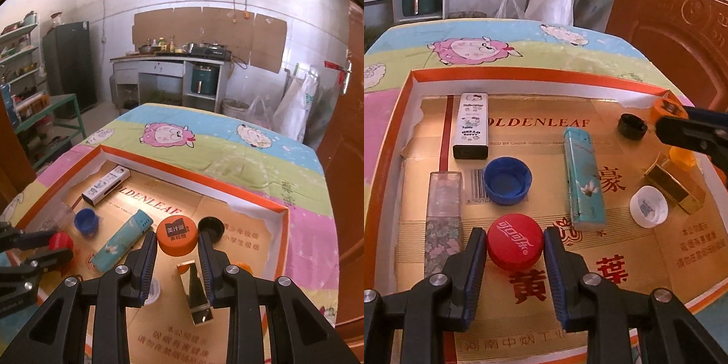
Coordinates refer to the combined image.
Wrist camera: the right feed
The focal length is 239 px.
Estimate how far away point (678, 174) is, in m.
0.167
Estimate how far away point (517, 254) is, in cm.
11.1
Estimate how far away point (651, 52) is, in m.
0.651
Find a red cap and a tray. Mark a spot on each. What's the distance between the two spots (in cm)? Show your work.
Red cap: pixel (515, 242), depth ~ 11.5 cm
Tray: pixel (378, 173), depth ~ 12.6 cm
Difference in the image plane ~ 8.8 cm
Depth difference = 12.6 - 11.5 = 1.1 cm
Distance = sqrt(difference in the image plane**2 + depth difference**2) = sqrt(8.8**2 + 1.1**2) = 8.9 cm
